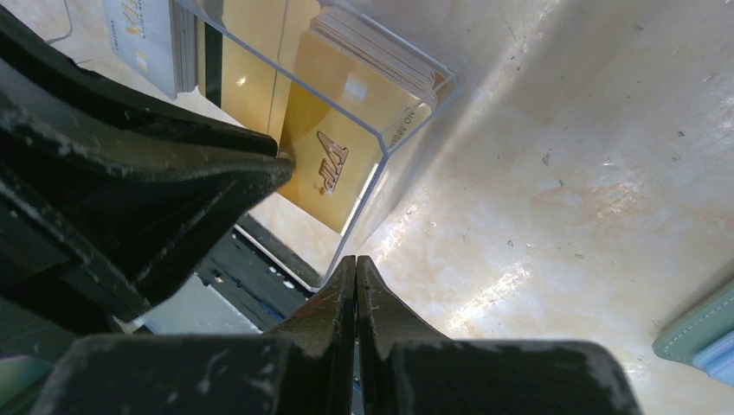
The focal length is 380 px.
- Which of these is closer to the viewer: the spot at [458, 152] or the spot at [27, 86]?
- The spot at [27, 86], it seems.
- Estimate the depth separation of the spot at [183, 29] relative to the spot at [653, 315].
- It's 1.1 in deeper.
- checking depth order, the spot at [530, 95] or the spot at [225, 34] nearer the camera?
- Should be the spot at [530, 95].
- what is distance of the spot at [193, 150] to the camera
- Roughly 4.8 in.
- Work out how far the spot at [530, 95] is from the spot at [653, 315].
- About 4.2 in, straight-line.
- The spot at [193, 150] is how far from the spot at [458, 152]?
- Roughly 4.1 in.
